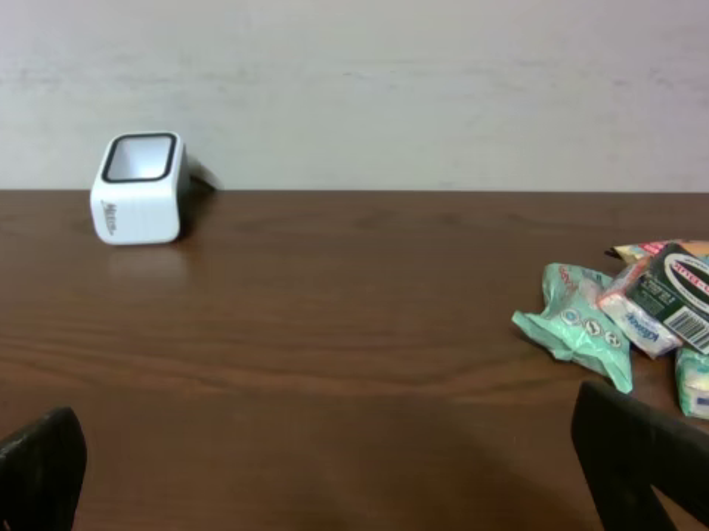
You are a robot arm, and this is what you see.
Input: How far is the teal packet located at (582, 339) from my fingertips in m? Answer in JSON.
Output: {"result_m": 0.296}
